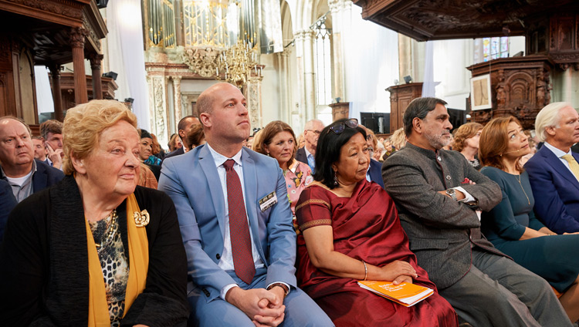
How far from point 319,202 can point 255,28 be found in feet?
59.8

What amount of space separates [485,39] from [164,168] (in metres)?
16.4

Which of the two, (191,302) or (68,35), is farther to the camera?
(68,35)

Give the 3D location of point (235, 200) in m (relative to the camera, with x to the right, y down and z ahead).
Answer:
(-0.28, 0.19, 2.14)

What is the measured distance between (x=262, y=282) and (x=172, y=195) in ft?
2.09

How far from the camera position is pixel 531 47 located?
30.9 feet

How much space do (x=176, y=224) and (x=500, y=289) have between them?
5.59ft

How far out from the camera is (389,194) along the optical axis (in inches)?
99.4

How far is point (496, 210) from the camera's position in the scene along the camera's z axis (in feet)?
9.02

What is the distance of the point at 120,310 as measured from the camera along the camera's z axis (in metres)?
1.65

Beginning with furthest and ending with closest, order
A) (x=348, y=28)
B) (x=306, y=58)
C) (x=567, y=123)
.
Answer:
(x=306, y=58)
(x=348, y=28)
(x=567, y=123)

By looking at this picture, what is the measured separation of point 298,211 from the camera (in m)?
2.26

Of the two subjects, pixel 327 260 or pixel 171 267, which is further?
pixel 327 260

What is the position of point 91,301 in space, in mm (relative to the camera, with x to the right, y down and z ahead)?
(-742, 520, 1538)

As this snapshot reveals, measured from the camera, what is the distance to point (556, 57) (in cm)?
865

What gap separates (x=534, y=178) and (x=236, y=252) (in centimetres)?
236

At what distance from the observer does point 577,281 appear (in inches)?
102

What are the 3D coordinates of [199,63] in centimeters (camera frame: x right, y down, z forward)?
(-385, -428, 1756)

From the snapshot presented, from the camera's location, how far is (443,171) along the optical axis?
2.57 meters

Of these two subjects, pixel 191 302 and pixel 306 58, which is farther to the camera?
pixel 306 58

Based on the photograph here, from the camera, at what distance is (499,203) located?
2721 millimetres

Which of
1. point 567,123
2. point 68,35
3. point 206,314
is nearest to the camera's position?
point 206,314

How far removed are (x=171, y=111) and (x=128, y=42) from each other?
30.3ft
